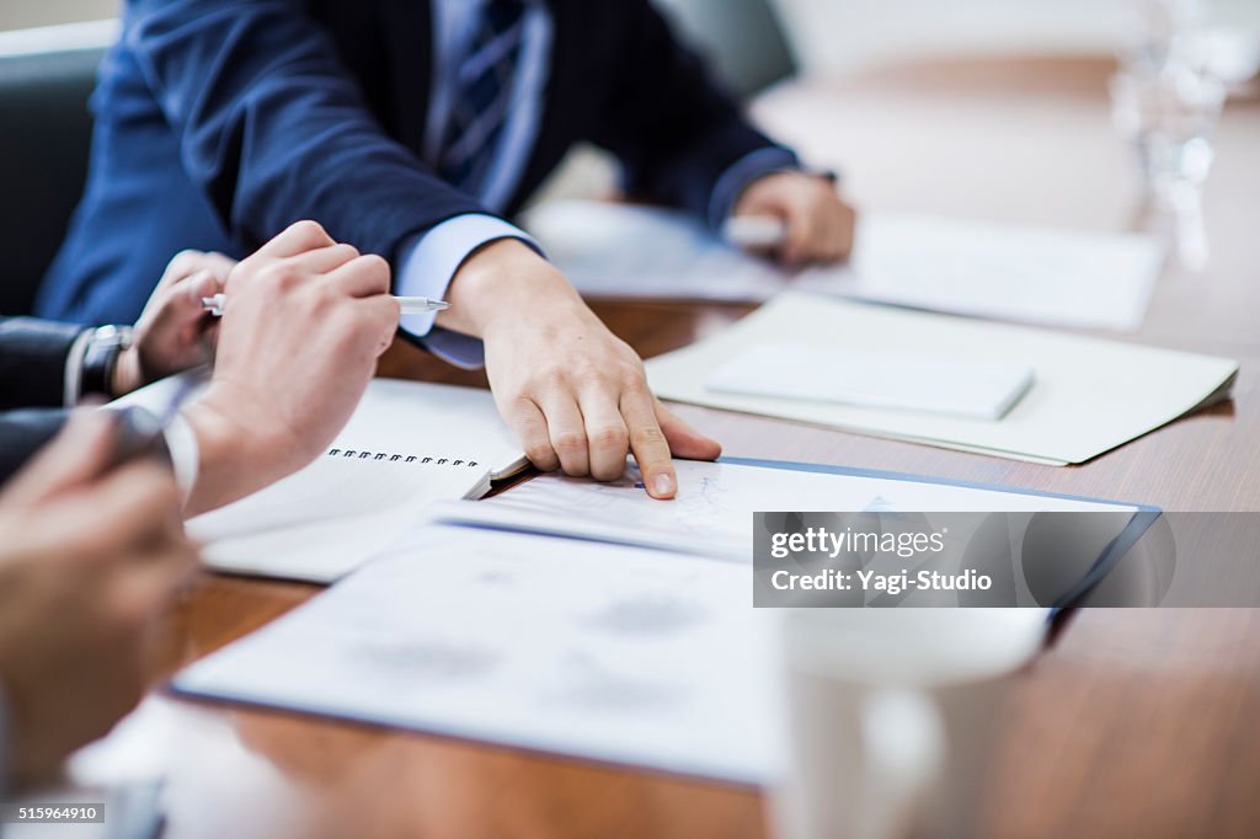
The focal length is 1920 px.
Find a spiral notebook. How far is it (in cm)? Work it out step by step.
Pixel: (363, 481)
Endpoints: (204, 554), (500, 421)
Size in the image = √((500 - 204)² + (554 - 421)²) = 325 px
Real size ≈ 17.1 cm
Distance = focal length · real size / size in the image = 1920 · 17.1 / 325 = 101.0 cm
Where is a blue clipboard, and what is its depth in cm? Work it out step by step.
Pixel: (1064, 599)
Endpoints: (721, 460), (1130, 546)
Size in the image = √((1130 - 721)² + (546 - 460)²) = 418 px
Real size ≈ 20.9 cm
Distance = focal length · real size / size in the image = 1920 · 20.9 / 418 = 96.0 cm
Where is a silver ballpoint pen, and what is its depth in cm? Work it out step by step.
Pixel: (404, 304)
Endpoints: (202, 304), (449, 306)
Size in the image = √((449 - 202)² + (306 - 304)²) = 247 px
Real size ≈ 13.8 cm
Distance = focal length · real size / size in the image = 1920 · 13.8 / 247 = 107.3 cm
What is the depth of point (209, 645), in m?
0.858
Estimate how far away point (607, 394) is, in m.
1.055
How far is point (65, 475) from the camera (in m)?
0.733
